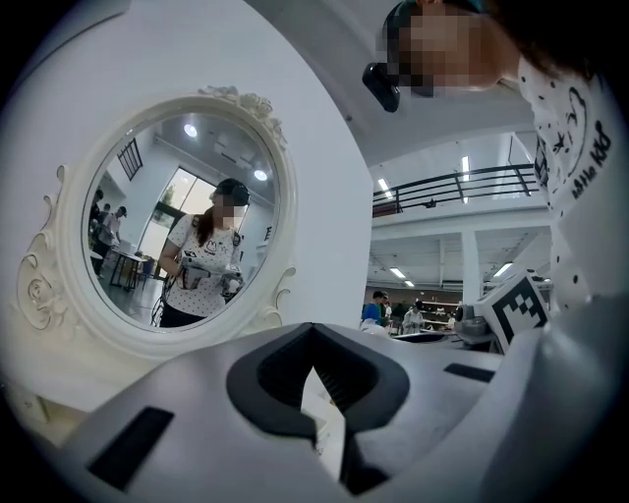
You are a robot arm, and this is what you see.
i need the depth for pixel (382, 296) It's roughly 274.8 cm from the lens.
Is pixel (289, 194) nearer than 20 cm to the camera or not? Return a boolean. False
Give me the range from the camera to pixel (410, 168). About 362.7 cm from the camera.
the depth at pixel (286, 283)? About 38.9 cm.
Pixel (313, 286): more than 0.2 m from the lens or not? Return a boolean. True
